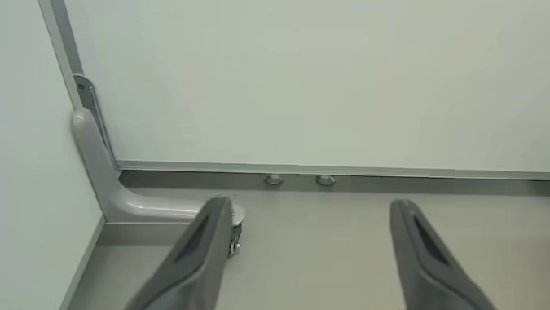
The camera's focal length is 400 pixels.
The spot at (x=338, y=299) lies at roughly 58.6 centimetres from the camera.
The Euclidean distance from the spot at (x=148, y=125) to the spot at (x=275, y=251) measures 29.4 centimetres.
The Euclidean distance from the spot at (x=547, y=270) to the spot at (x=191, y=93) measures 66.4 centimetres.
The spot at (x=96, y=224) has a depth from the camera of 58.0 centimetres.
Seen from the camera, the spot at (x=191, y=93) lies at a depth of 63.5 centimetres.
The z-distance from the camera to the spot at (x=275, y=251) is 66.1 centimetres.
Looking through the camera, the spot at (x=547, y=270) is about 63.7 centimetres away.
